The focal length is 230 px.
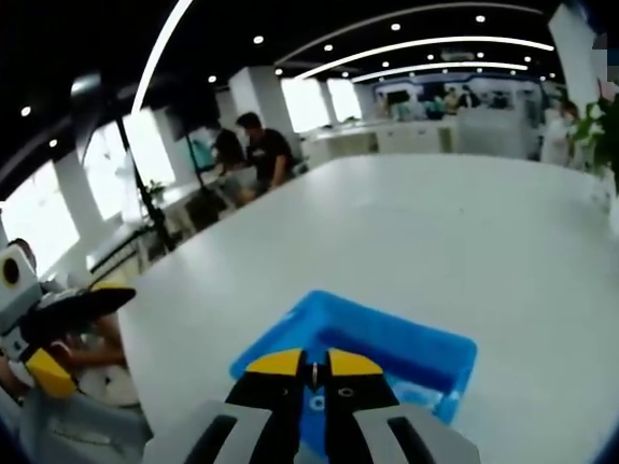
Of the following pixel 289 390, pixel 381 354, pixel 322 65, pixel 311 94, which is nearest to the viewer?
pixel 289 390

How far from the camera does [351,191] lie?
2.106 ft

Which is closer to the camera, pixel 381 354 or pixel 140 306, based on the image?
pixel 381 354

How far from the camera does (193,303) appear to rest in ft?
1.157

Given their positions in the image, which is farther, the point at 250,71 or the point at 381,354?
the point at 250,71

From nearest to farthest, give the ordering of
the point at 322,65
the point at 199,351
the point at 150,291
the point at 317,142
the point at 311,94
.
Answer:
the point at 199,351, the point at 150,291, the point at 317,142, the point at 322,65, the point at 311,94

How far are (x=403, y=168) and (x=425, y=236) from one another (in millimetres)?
466

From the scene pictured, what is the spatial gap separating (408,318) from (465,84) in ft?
17.178

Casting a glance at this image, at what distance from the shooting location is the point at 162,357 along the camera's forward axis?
24.3 centimetres

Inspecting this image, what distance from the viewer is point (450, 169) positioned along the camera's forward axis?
62.0 cm

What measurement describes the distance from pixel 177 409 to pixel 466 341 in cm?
29.8

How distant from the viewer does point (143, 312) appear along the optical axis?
1.168 feet

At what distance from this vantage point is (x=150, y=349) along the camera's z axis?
260mm

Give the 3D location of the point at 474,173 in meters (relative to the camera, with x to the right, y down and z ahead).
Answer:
(0.497, -0.180, 0.542)

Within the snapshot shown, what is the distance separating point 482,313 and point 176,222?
287.1 cm

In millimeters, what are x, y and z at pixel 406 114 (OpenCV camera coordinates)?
(2125, -2610, 4230)

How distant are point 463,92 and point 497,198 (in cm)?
480.0

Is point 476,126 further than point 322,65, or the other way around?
point 322,65

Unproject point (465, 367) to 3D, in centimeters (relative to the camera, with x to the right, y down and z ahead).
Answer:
(11.0, 9.5, 11.1)

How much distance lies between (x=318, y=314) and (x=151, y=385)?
254 millimetres

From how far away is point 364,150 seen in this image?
3350 millimetres

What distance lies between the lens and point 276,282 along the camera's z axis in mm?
350

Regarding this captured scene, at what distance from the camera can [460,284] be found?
9.31 inches
